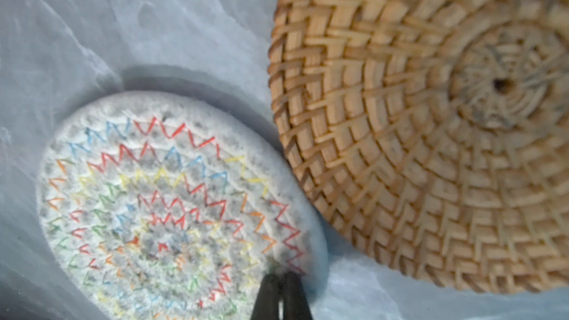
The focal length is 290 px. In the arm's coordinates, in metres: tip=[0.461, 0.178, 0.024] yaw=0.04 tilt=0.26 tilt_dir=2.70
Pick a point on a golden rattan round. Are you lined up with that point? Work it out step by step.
Golden rattan round: at (491, 73)
Spot straight below the gripper: (288, 268)
Offset right in the picture ≈ 0.046 m
Offset up in the picture ≈ 0.067 m
Picture right, in the arm's axes = (cos(yaw), sin(yaw)) = (cos(0.04), sin(0.04)) = (0.999, 0.040)
Picture up, in the arm's axes = (-sin(yaw), cos(yaw)) = (-0.040, 0.999)
Move = offset right × picture right + offset up × picture up = 0.046 × (0.999, 0.040) + 0.067 × (-0.040, 0.999) = (0.043, 0.069) m
New position = tip + move = (0.461, 0.178) + (0.043, 0.069) = (0.504, 0.247) m
Length of the move = √(0.043² + 0.069²) = 0.081 m
Lined up (within 0.02 m)? 0.081 ≥ 0.02, so no
